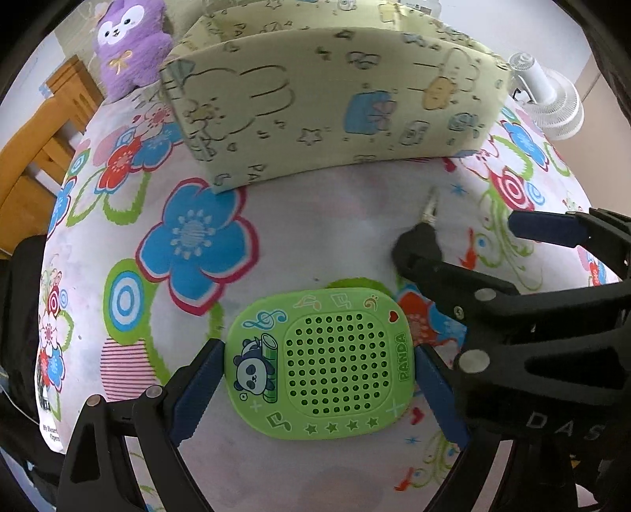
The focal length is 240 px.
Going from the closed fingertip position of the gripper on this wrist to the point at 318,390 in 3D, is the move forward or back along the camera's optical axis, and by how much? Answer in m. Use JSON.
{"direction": "back", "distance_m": 0.031}

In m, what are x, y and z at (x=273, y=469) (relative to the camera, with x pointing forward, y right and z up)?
(0.097, -0.024, -0.104)

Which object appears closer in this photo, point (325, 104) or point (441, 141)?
point (325, 104)

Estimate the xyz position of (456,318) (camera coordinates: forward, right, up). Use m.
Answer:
(0.073, 0.048, -0.015)

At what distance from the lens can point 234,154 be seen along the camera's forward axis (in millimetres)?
113

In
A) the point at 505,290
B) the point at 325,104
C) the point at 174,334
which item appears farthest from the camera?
the point at 174,334

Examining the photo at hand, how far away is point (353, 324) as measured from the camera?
0.358ft

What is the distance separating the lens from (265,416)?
96 mm

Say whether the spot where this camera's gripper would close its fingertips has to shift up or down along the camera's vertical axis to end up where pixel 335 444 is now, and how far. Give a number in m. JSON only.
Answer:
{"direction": "down", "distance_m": 0.053}

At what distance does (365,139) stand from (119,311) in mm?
191

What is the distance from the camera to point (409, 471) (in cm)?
9.6

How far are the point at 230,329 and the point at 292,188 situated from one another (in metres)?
0.092

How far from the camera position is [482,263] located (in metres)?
0.132

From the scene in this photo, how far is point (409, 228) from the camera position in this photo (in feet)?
0.453

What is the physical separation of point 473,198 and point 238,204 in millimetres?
167

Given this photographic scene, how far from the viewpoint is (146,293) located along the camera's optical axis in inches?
4.87

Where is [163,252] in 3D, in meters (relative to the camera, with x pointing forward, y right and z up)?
(0.132, -0.098, 0.015)

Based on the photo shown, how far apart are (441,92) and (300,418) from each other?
0.592ft

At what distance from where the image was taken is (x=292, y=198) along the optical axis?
14.2 centimetres

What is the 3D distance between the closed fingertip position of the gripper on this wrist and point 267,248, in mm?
57

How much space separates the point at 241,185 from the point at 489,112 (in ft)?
0.571

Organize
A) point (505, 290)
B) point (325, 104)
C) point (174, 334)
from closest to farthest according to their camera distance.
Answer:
point (505, 290) < point (325, 104) < point (174, 334)

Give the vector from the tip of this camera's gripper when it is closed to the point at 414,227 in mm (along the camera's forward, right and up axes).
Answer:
(5, 59, 63)

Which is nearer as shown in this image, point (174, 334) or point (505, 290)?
point (505, 290)

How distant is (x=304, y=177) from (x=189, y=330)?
0.116 m

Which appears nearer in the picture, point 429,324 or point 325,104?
point 325,104

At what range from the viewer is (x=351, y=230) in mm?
137
